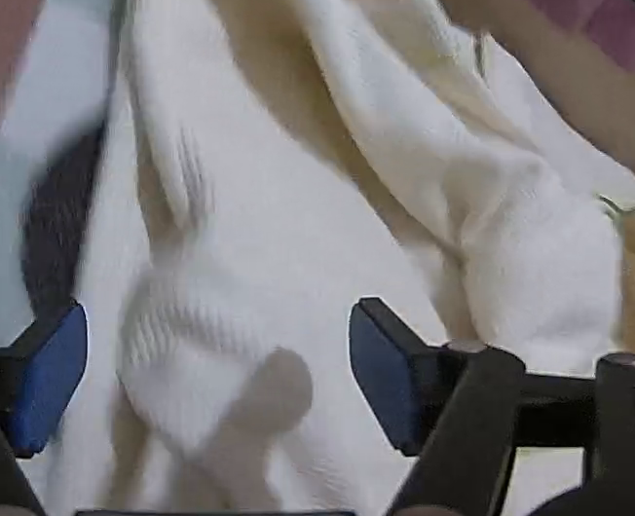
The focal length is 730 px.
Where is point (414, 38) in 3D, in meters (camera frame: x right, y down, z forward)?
(0.038, -0.083, 0.270)

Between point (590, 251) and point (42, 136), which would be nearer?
point (42, 136)

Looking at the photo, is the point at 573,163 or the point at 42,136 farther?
the point at 573,163

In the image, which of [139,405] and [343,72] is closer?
[139,405]

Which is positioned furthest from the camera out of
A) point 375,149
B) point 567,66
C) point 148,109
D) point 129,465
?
point 567,66

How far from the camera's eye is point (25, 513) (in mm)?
65

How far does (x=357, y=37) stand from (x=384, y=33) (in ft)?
0.04

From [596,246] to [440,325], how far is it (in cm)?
8.3

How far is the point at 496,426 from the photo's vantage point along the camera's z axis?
0.09 m

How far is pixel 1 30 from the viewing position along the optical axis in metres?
0.22

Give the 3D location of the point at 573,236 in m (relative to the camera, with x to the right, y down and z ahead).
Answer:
(0.112, -0.007, 0.307)

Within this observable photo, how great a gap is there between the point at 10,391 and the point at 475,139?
8.47 inches

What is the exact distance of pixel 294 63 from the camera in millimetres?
279

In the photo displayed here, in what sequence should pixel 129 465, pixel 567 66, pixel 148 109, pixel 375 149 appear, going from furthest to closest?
pixel 567 66
pixel 375 149
pixel 148 109
pixel 129 465

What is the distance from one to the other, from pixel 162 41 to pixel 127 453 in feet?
0.47

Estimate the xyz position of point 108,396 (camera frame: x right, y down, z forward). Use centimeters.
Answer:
(-5.6, 3.9, 19.4)

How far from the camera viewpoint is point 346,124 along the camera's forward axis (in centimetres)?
27.1

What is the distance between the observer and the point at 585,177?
20.73 inches

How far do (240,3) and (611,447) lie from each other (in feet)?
0.76

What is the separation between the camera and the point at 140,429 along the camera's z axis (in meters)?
0.20

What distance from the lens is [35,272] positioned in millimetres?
199

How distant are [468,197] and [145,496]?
171 millimetres

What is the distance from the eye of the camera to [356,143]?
276 mm
